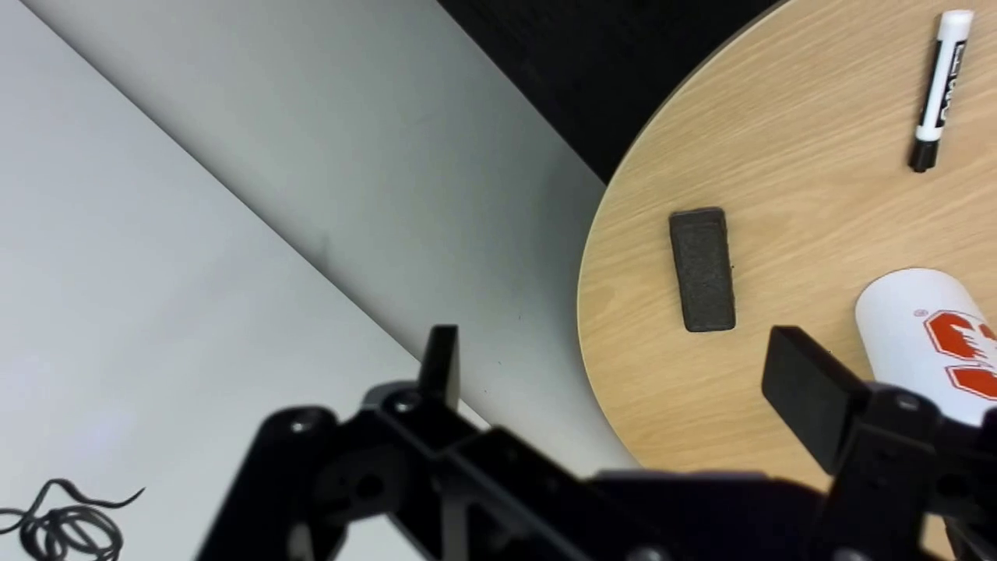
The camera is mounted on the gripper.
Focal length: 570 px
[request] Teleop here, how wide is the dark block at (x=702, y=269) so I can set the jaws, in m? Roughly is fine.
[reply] 0.05 m.
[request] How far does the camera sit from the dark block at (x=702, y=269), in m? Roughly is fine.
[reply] 0.55 m.
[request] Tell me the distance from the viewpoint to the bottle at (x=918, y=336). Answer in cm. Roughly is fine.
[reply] 45 cm.
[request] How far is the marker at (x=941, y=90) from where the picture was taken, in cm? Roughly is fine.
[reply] 43 cm.
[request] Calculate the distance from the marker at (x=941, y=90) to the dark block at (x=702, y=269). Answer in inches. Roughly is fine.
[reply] 9 in.
